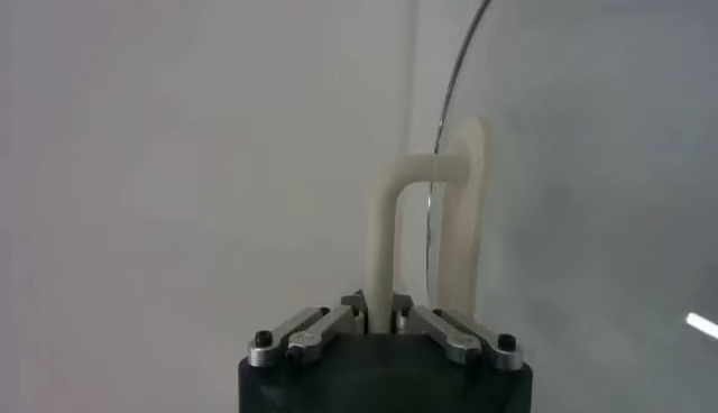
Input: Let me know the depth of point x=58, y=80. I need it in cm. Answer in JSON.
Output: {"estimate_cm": 43.5}
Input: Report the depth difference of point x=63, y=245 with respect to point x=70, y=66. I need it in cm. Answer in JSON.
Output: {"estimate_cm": 7.6}
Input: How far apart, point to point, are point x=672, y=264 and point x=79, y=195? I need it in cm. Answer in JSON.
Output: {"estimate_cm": 60.9}
